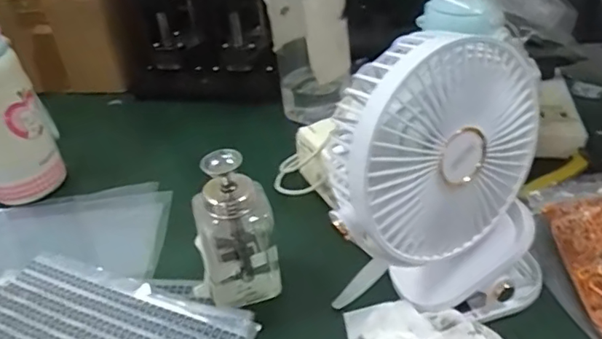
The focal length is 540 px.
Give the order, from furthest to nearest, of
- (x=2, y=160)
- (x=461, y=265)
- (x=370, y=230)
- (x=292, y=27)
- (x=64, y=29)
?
1. (x=64, y=29)
2. (x=292, y=27)
3. (x=2, y=160)
4. (x=461, y=265)
5. (x=370, y=230)

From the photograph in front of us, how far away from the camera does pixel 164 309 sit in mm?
420

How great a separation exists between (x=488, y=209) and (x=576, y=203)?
0.126m

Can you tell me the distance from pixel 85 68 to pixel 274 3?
0.371 m

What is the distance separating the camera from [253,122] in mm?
696

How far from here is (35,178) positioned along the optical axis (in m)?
0.560

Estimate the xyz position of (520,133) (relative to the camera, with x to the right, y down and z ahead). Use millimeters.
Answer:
(149, -25, 365)

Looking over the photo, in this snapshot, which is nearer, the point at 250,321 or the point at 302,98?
the point at 250,321

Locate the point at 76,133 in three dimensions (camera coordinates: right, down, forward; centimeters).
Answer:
(-30.4, -5.0, 74.4)

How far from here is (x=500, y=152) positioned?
35.9 centimetres

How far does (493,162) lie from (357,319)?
148 mm

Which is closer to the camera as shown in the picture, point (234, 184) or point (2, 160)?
point (234, 184)

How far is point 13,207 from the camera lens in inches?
22.34

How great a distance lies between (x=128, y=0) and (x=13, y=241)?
1.128ft

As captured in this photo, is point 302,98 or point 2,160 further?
point 302,98

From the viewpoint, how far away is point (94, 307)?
43.4 cm

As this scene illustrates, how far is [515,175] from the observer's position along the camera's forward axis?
0.377 m

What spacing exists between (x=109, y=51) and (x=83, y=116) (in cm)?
11.3

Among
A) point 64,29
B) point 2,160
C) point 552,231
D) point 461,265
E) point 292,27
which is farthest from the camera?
point 64,29

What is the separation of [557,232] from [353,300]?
17.6 cm

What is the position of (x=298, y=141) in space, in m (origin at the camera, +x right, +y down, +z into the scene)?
(-0.002, -0.028, 0.526)

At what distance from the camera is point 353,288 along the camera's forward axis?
432mm

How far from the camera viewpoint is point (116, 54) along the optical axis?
0.803 metres
